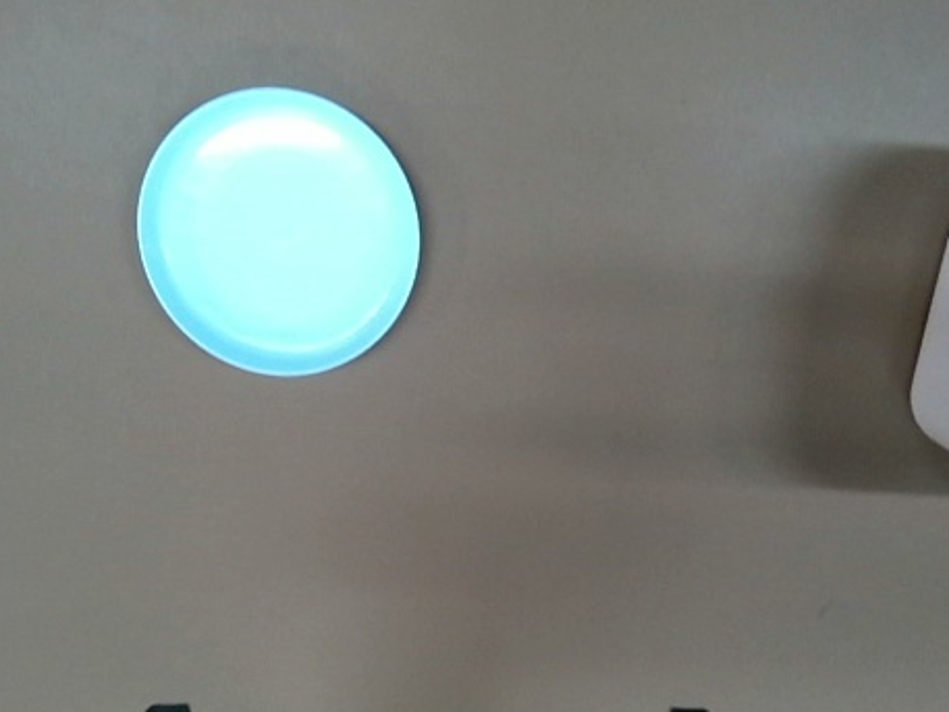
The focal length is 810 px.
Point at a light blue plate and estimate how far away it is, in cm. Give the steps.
Position in the image: (277, 212)
Edge pixels: (278, 90), (278, 374)
Size in the image = 374 - 90 = 284 px
Actual size ≈ 18.5 cm
Distance from the camera = focal length × actual size / size in the image = 810 × 18.5 / 284 = 52.8 cm
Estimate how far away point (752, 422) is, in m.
0.617
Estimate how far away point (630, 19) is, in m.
0.521
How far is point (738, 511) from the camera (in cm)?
64.1
